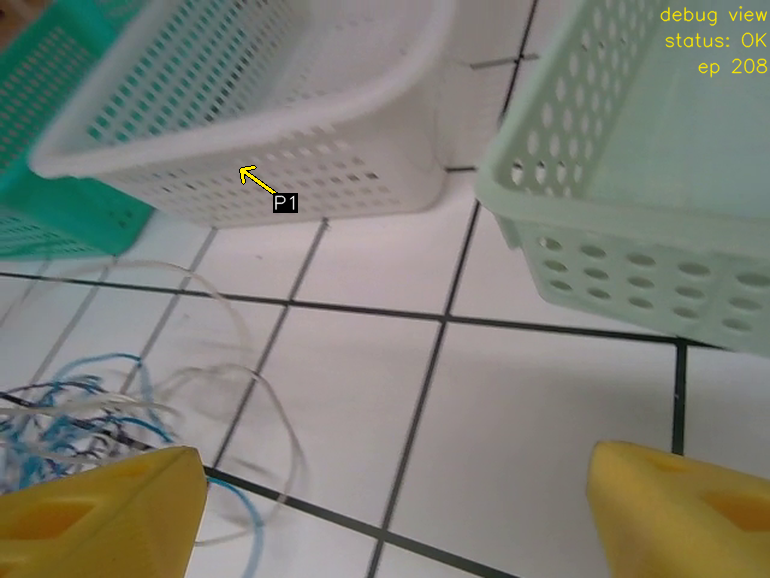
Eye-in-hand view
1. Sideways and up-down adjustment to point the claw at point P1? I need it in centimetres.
For a straight-on approach to point P1, shift the end effector 7.7 centimeters to the left and 2.0 centimeters up.
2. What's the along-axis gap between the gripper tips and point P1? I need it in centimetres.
The axial distance from the jaws to point P1 is 18.1 centimeters.
